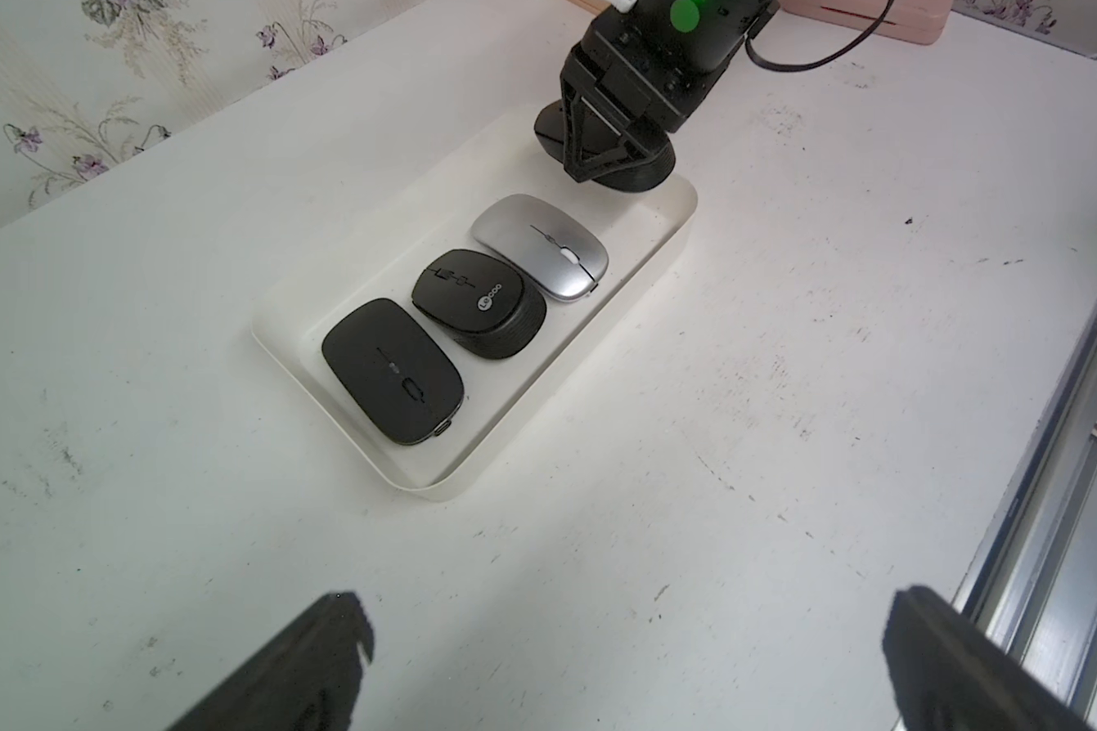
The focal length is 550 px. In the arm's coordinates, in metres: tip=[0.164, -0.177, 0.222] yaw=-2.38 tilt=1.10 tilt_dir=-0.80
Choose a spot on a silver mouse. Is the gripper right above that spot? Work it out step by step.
Silver mouse: at (536, 236)
Where the gripper would land: (643, 693)
Error right in the picture ≈ -0.078 m
Error up in the picture ≈ 0.279 m
Picture right, in the arm's axes = (cos(yaw), sin(yaw)) = (cos(-2.38), sin(-2.38)) = (-0.724, -0.690)
Picture up, in the arm's axes = (-sin(yaw), cos(yaw)) = (0.690, -0.724)
Move = error right × picture right + error up × picture up = -0.078 × (-0.724, -0.690) + 0.279 × (0.690, -0.724) = (0.249, -0.148) m
Goal = tip + move = (0.164, -0.177) + (0.249, -0.148) = (0.413, -0.325) m
Length of the move = √(0.249² + (-0.148)²) = 0.290 m
Lined up (within 0.02 m)? 0.290 ≥ 0.02, so no
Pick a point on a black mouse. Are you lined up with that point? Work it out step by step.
Black mouse: at (400, 376)
Where the gripper would land: (643, 693)
Error right in the picture ≈ -0.147 m
Error up in the picture ≈ 0.154 m
Picture right, in the arm's axes = (cos(yaw), sin(yaw)) = (cos(-2.38), sin(-2.38)) = (-0.724, -0.690)
Picture up, in the arm's axes = (-sin(yaw), cos(yaw)) = (0.690, -0.724)
Move = error right × picture right + error up × picture up = -0.147 × (-0.724, -0.690) + 0.154 × (0.690, -0.724) = (0.213, -0.010) m
Goal = tip + move = (0.164, -0.177) + (0.213, -0.010) = (0.377, -0.187) m
Length of the move = √(0.213² + (-0.010)²) = 0.213 m
Lined up (within 0.02 m)? 0.213 ≥ 0.02, so no
